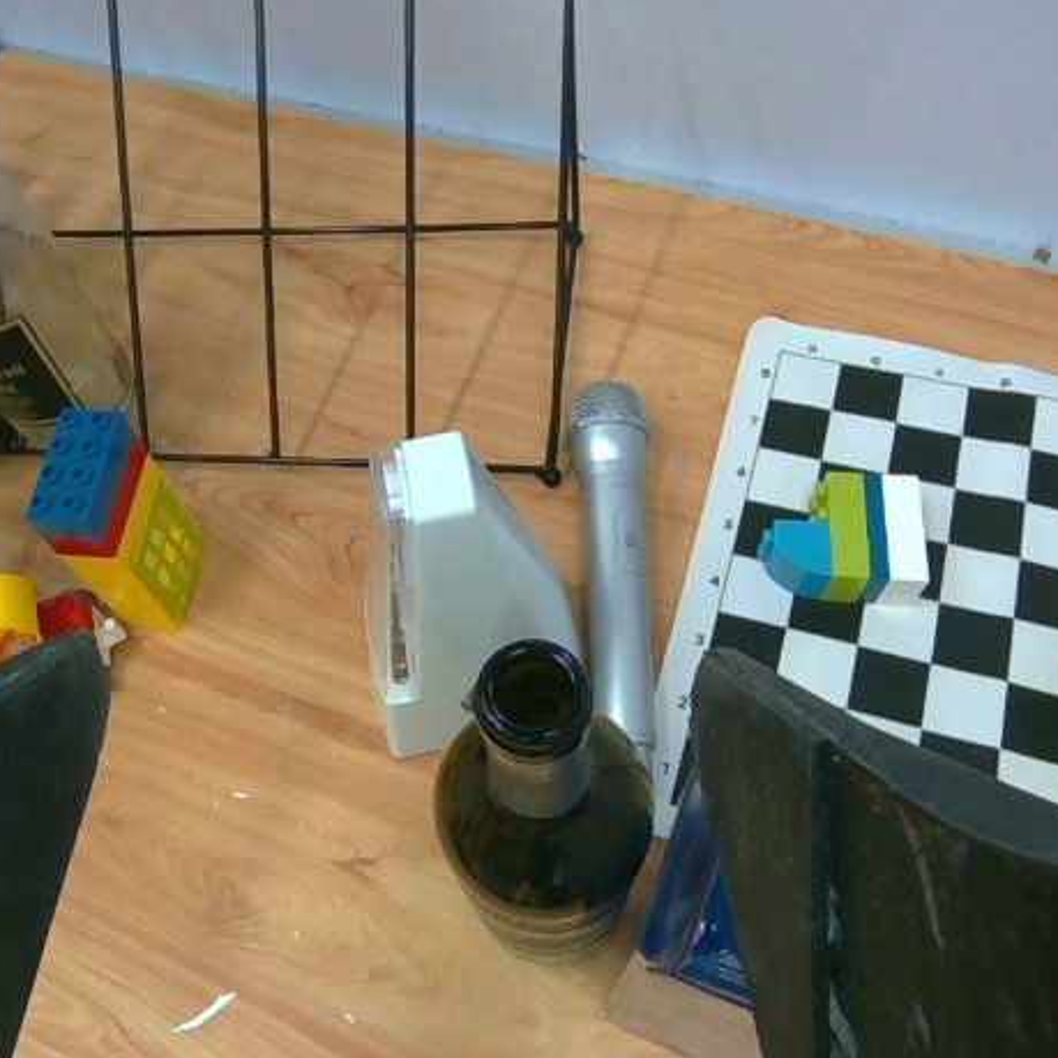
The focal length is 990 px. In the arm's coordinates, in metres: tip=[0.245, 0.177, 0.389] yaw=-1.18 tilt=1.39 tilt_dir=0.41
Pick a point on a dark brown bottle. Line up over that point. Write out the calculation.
Dark brown bottle: at (538, 798)
Where the gripper would land: (488, 890)
Offset right in the picture ≈ 0.019 m
Offset up in the picture ≈ 0.013 m
Picture right, in the arm's axes = (cos(yaw), sin(yaw)) = (cos(-1.18), sin(-1.18)) = (0.381, -0.925)
Picture up, in the arm's axes = (-sin(yaw), cos(yaw)) = (0.925, 0.381)
Move = offset right · picture right + offset up · picture up = 0.019 · (0.381, -0.925) + 0.013 · (0.925, 0.381) = (0.019, -0.013) m
New position = tip + move = (0.245, 0.177) + (0.019, -0.013) = (0.264, 0.164) m
Length of the move = √(0.019² + (-0.013)²) = 0.023 m
Already lined up (within 0.02 m)? 0.023 ≥ 0.02, so no
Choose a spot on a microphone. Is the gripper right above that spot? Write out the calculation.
Microphone: at (611, 565)
Where the gripper would land: (488, 890)
Offset right in the picture ≈ 0.061 m
Offset up in the picture ≈ 0.190 m
Picture right, in the arm's axes = (cos(yaw), sin(yaw)) = (cos(-1.18), sin(-1.18)) = (0.381, -0.925)
Picture up, in the arm's axes = (-sin(yaw), cos(yaw)) = (0.925, 0.381)
Move = offset right · picture right + offset up · picture up = 0.061 · (0.381, -0.925) + 0.190 · (0.925, 0.381) = (0.199, 0.016) m
New position = tip + move = (0.245, 0.177) + (0.199, 0.016) = (0.444, 0.193) m
Length of the move = √(0.199² + 0.016²) = 0.200 m
Lined up (within 0.02 m)? 0.200 ≥ 0.02, so no
